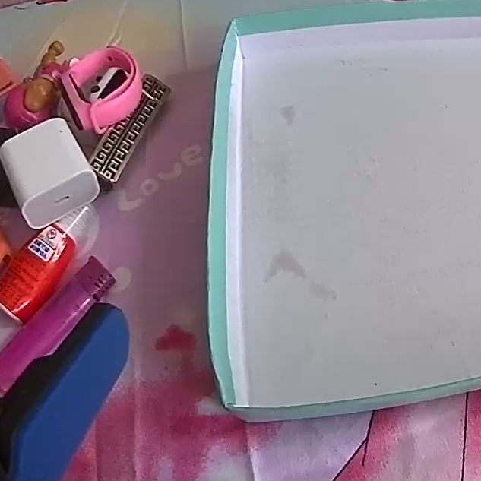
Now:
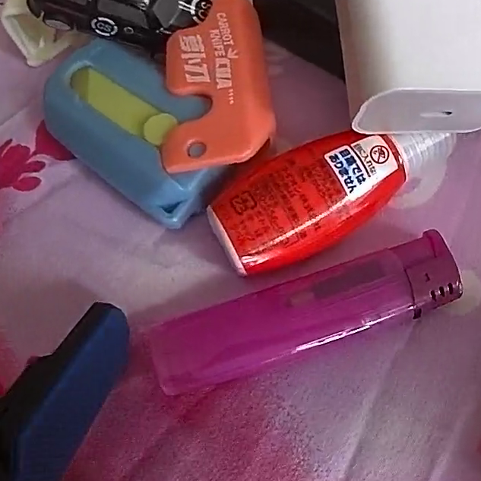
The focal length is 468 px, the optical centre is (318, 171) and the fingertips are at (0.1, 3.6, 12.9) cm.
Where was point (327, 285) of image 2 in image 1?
[51, 306]
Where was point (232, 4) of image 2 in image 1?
out of view
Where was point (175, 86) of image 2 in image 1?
out of view
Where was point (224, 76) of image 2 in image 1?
out of view
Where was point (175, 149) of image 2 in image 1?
out of view
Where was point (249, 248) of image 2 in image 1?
[16, 308]
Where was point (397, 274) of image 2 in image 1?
[78, 286]
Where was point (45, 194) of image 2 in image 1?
out of view
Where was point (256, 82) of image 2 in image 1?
out of view
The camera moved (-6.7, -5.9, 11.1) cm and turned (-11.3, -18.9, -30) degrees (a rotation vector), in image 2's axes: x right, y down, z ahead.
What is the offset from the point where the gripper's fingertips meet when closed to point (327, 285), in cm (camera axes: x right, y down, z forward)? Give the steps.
Same point in image 1: (51, 306)
Lens distortion: large, but it mostly cancels out here
Without the rotation = (51, 306) rotated by (11.3, 18.9, 30) degrees = (221, 109)
Parallax in y = 109 - 285 = -176 px
Pixels from centre = 109 - 171 = -62 px
Depth = (focal length * move down - pixels from centre * move ahead) / parallax = (468 * (-5.9) - (-62) * 11.1) / (-176) = (-2761.2 - (-688.2)) / (-176) = -2073 / (-176) = 11.8 cm
Right of the camera = (x - centre x) * depth / focal length = (327 - 318) * 11.8 / 468 = 0.2 cm
Down from the camera = (y - centre y) * depth / focal length = (285 - 171) * 11.8 / 468 = 2.9 cm
From the fingertips = (right, down, depth) - fingertips = (0.2, 2.9, 11.8) - (0.1, 3.6, 12.9) = (0.1, -0.7, -1.1) cm
Is that point where the fingertips would close? yes
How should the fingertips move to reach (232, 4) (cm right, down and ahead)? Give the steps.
Same point in image 1: out of view, so can't triangulate
Depth by eye: about 14.7 cm
Right of the camera: about -2.9 cm
Down from the camera: about -5.6 cm
From the fingertips = (right, down, depth) - fingertips = (-2.9, -5.6, 14.7) - (0.1, 3.6, 12.9) = (-3.0, -9.2, 1.8) cm
Is that point where the fingertips would close? no
